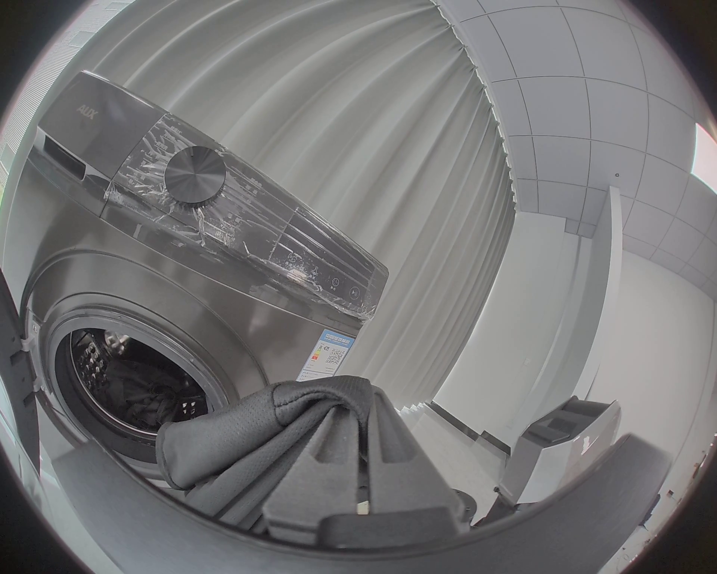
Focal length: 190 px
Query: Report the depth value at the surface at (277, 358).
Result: approx. 24.4 centimetres
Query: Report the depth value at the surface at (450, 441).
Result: approx. 142.3 centimetres
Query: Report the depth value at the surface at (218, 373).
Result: approx. 20.9 centimetres
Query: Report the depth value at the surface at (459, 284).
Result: approx. 144.6 centimetres
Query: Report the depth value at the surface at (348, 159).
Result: approx. 66.1 centimetres
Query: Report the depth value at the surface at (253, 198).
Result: approx. 17.7 centimetres
